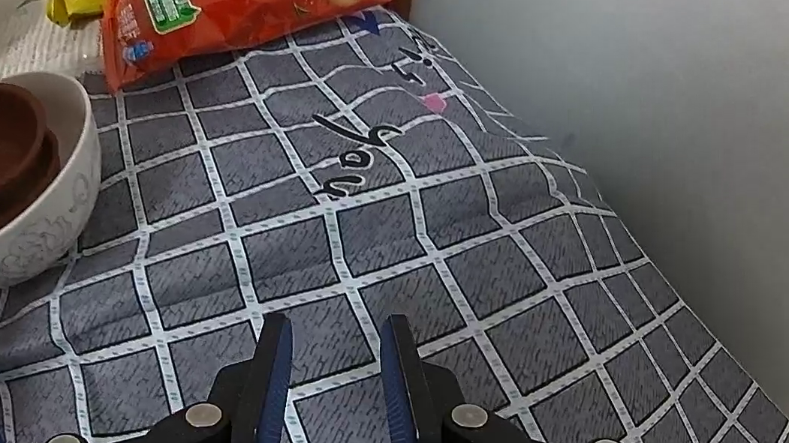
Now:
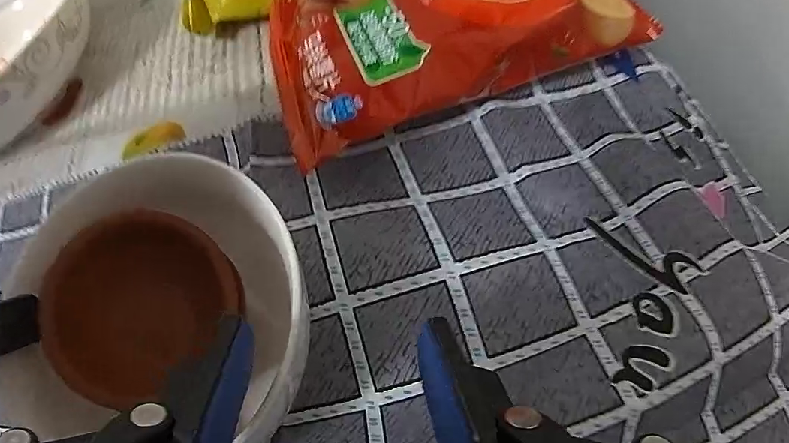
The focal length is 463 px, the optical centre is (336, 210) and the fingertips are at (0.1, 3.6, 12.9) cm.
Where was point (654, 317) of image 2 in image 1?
[355, 161]
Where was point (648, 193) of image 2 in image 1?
[363, 94]
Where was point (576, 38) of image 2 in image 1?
[314, 1]
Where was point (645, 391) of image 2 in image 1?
[338, 197]
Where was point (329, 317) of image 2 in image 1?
[120, 181]
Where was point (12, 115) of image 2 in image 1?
out of view
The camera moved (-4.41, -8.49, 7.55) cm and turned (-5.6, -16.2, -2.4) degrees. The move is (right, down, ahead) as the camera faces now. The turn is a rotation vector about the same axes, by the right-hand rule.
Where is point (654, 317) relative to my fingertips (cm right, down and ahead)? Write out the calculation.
Same point in image 1: (355, 161)
Lens distortion: too large to triangulate
Depth by eye ≈ 13.9 cm
Right of the camera ≈ 11.8 cm
Down from the camera ≈ 4.0 cm
From the fingertips = (right, down, depth) − fingertips = (11.8, 4.0, 13.9) − (0.1, 3.6, 12.9) = (11.7, 0.4, 1.0) cm
Is that point where the fingertips would close? no
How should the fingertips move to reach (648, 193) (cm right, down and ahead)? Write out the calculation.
Same point in image 1: (363, 94)
Lens distortion: large, but it mostly cancels out here
Without the rotation = (363, 94) rotated by (5.6, 16.2, 2.4) degrees = (510, 40)
Parallax in y = 40 − 193 = -153 px
Pixels from centre = 40 − 210 = -170 px
Depth = (focal length × move down − pixels from centre × move ahead) / parallax = (463 × (-8.49) − (-170) × 7.55) / (-153) = (-3930.87 − (-1283.5)) / (-153) = -2647.37 / (-153) = 17.3 cm
Right of the camera ≈ 14.0 cm
Down from the camera ≈ -0.8 cm
From the fingertips = (right, down, depth) − fingertips = (14.0, -0.8, 17.3) − (0.1, 3.6, 12.9) = (13.9, -4.4, 4.4) cm
Is that point where the fingertips would close? no
